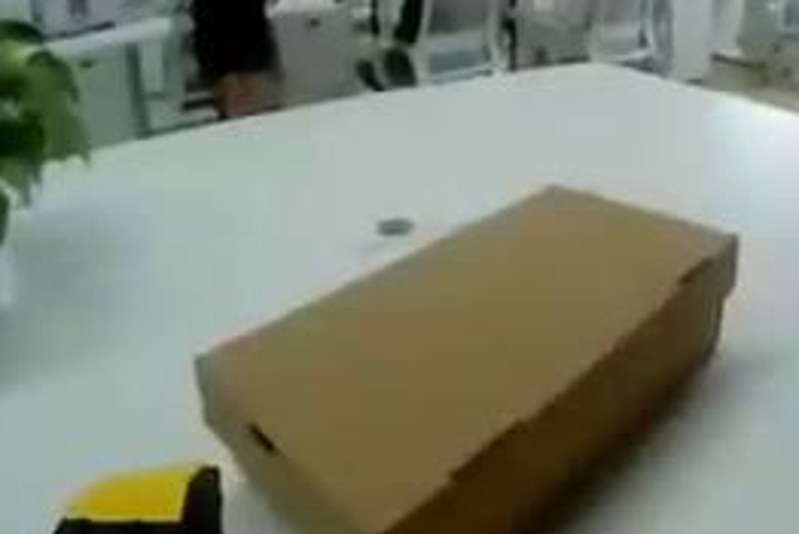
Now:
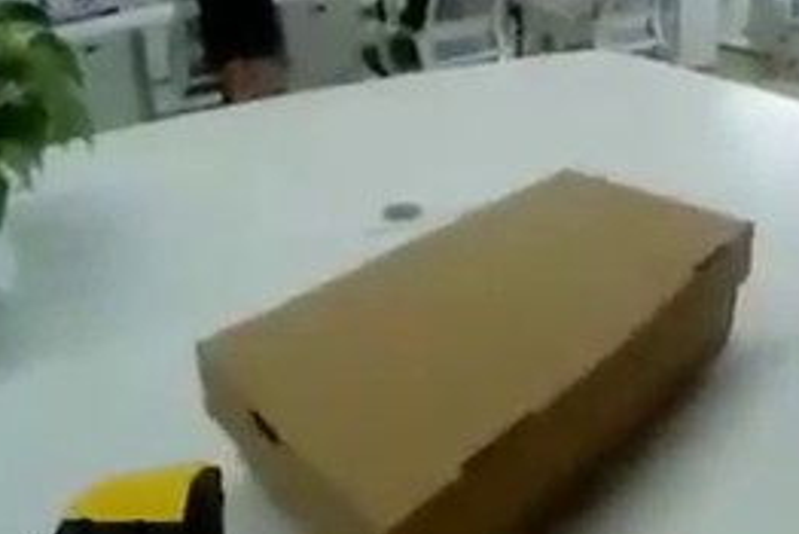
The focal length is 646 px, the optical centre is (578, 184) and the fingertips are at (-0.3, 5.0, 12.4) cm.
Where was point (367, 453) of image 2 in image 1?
[360, 460]
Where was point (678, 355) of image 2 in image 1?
[666, 365]
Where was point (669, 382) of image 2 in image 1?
[655, 393]
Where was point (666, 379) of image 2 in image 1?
[652, 390]
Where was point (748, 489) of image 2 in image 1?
[736, 496]
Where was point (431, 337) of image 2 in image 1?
[423, 349]
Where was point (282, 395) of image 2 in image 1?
[277, 405]
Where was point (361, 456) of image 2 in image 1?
[354, 463]
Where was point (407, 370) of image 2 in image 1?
[399, 382]
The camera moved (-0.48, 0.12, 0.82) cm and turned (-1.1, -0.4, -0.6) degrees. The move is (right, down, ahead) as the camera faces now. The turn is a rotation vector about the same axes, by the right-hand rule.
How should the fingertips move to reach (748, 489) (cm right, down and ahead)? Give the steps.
In image 1: (736, 496)
Lens distortion: too large to triangulate
Depth ≈ 31.0 cm
Right of the camera ≈ 9.1 cm
Down from the camera ≈ 16.3 cm
Offset = (right, down, depth) − fingertips = (9.1, 16.3, 31.0) − (-0.3, 5.0, 12.4) = (9.4, 11.3, 18.6) cm
Would the fingertips close on that exact spot? no
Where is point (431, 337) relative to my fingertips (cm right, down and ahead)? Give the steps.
In image 1: (423, 349)
Lens distortion: small
Without the rotation = (423, 349) rotated by (1.1, 0.4, 0.6) degrees = (427, 334)
Parallax in x = 427 − 431 = -4 px, too small to triangulate
Depth ≈ 29.1 cm
Right of the camera ≈ -6.9 cm
Down from the camera ≈ 7.1 cm
Offset = (right, down, depth) − fingertips = (-6.9, 7.1, 29.1) − (-0.3, 5.0, 12.4) = (-6.6, 2.1, 16.7) cm
Would the fingertips close on that exact spot? no
